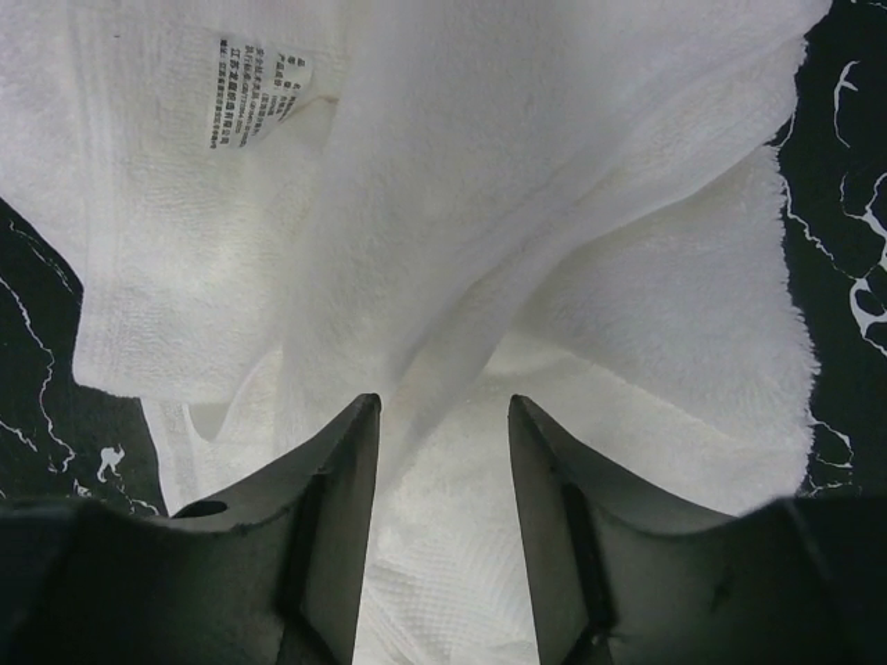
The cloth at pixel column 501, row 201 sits 6 cm from the gripper's fingertips.
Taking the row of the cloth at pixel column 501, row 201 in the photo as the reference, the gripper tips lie below it.
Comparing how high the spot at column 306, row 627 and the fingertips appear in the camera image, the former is lower.
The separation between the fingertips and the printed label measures 10 cm.
